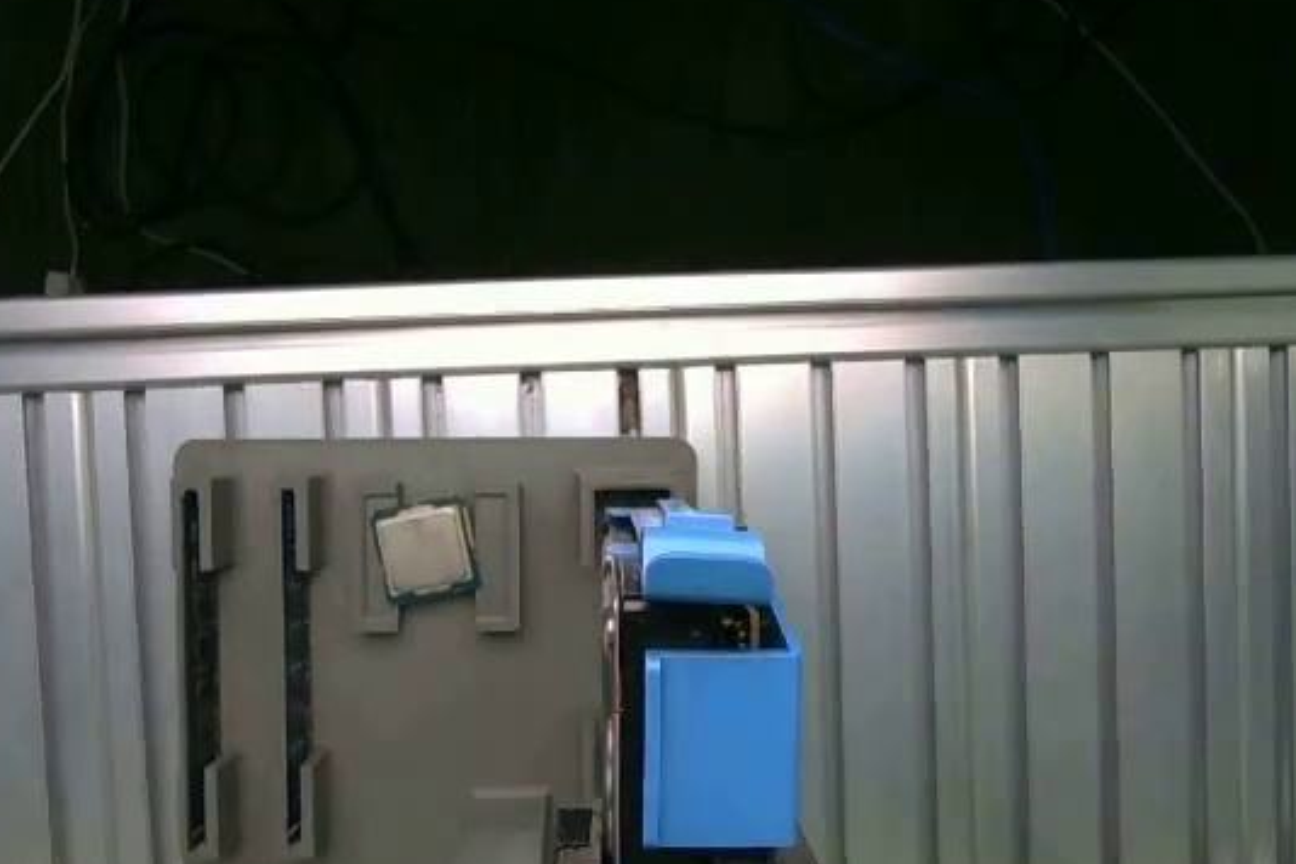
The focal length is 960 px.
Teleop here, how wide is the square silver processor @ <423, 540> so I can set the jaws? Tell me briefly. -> In reality, the square silver processor @ <423, 540> is 36mm wide.
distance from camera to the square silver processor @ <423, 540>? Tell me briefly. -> The camera is separated from the square silver processor @ <423, 540> by 371mm.
